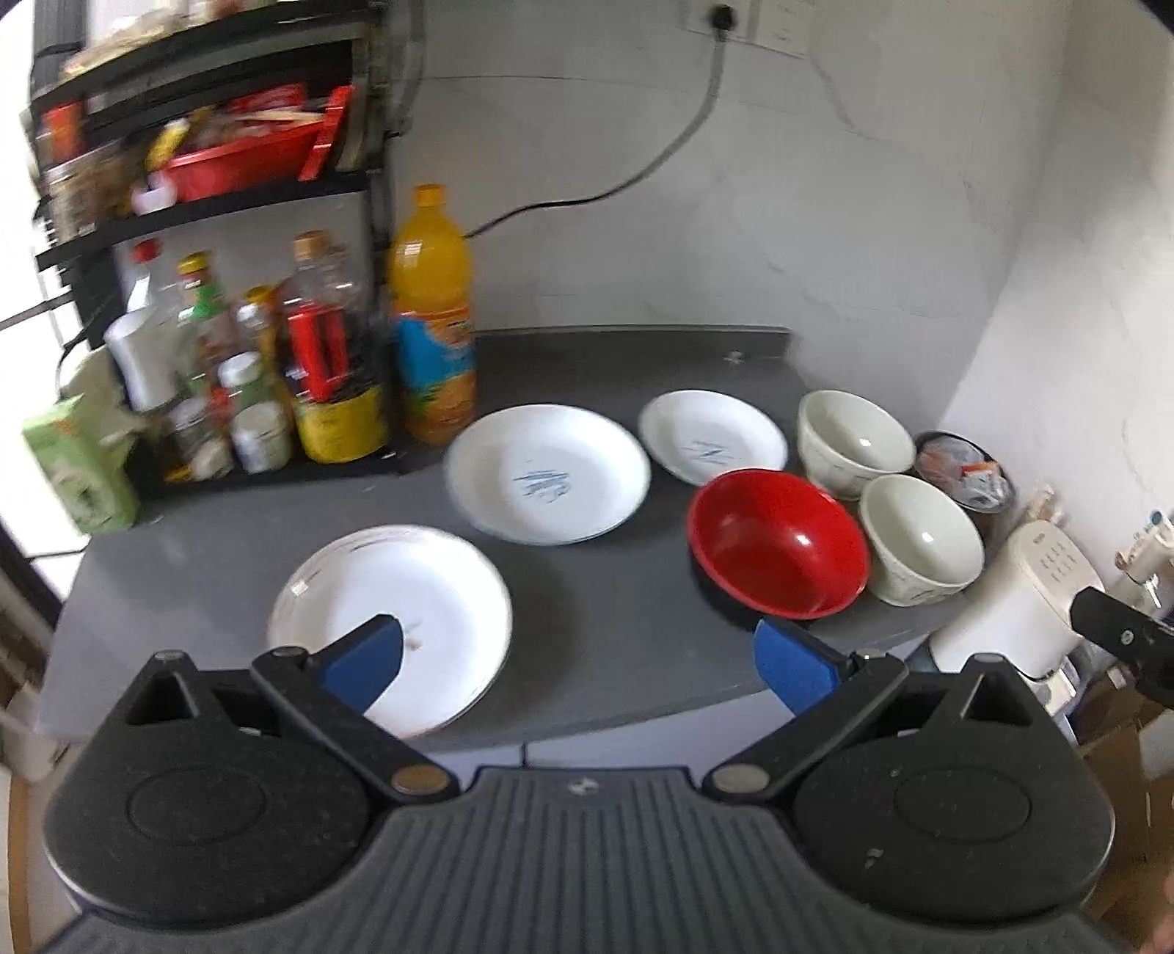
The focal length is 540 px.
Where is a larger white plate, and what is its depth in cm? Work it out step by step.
Position in the image: (544, 475)
Endpoints: (445, 474), (649, 474)
Size in the image = 649 - 445 = 204 px
Real size: about 20.9 cm
Depth = focal length * real size / size in the image = 540 * 20.9 / 204 = 55.3 cm
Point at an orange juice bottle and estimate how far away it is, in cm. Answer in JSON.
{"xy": [430, 269], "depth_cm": 46.7}
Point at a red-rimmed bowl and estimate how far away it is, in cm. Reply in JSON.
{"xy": [776, 548], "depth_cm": 51.8}
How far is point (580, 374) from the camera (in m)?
0.747
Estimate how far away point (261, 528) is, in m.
0.501
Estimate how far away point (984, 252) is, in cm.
78.7
